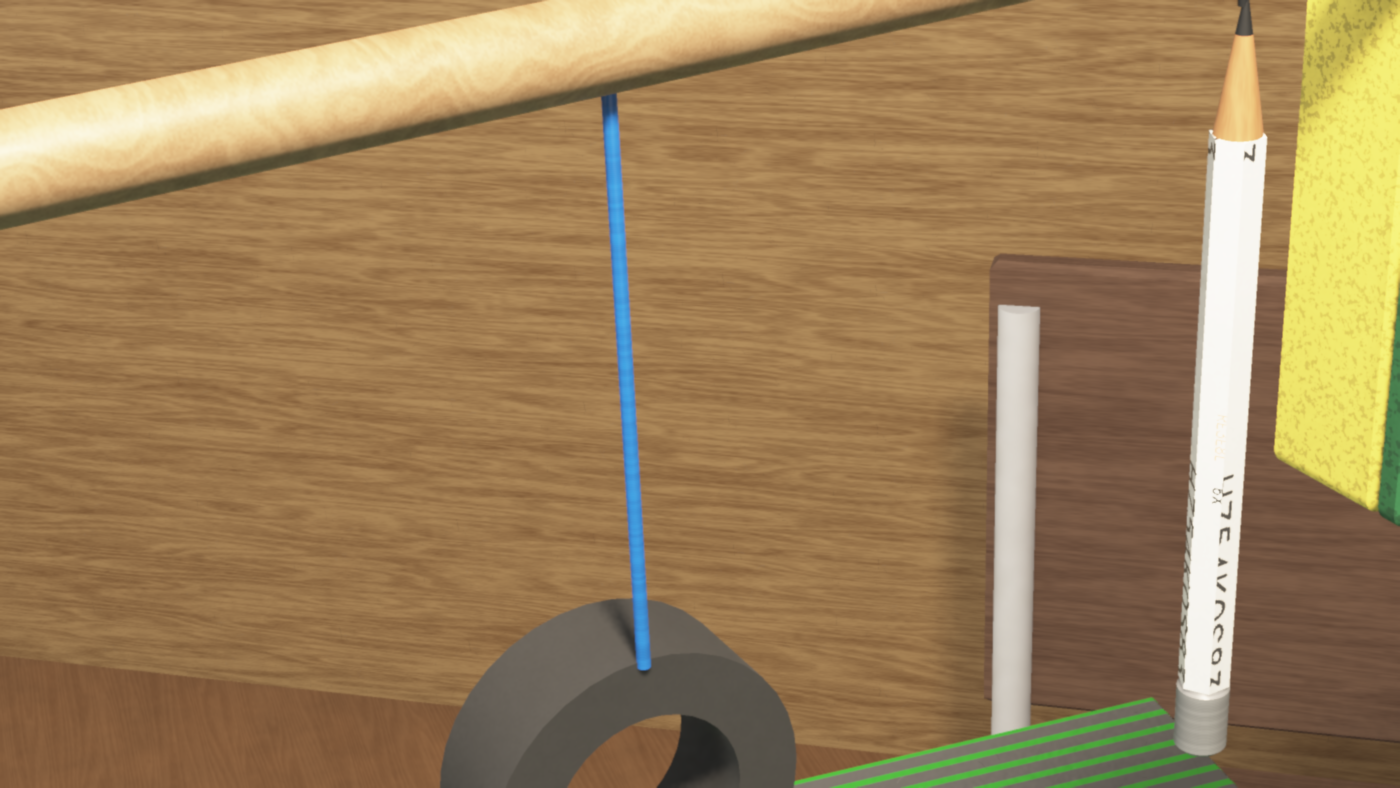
How far into the scene is the pencil at pixel x=1221, y=401, counting from the camera, in centimetres?

38

Check: the surface at x=1321, y=428 nearer than 19 cm to camera? Answer yes or no.

No

Looking at this photo, what's the depth of the surface at x=888, y=527, in centimetres?

238

What's the spatial distance between the surface at x=1362, y=432 and the surface at x=1238, y=312, in centimetres?

6

Quick sanity check: the surface at x=525, y=297 more than 110 cm out from the camera? Answer yes or no.

Yes

Which has the lower depth value, the surface at x=326, y=345 or the surface at x=1238, y=312?

surface at x=1238, y=312

